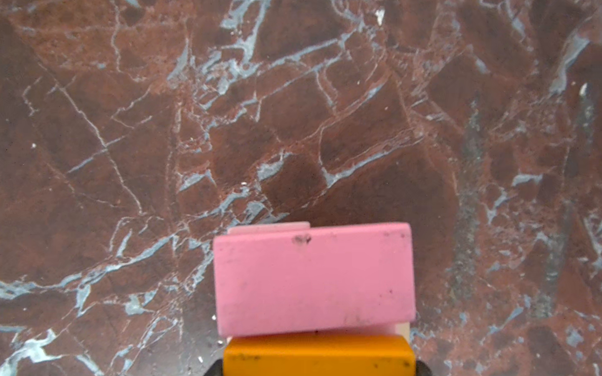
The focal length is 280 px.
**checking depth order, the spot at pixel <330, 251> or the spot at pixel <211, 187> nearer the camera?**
spot at pixel <330, 251>

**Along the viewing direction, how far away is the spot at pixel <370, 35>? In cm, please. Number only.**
13.6

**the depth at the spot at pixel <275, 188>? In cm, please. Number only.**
13.1

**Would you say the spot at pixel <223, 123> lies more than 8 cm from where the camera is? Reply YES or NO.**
YES.

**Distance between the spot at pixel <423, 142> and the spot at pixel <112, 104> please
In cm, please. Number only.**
14.3

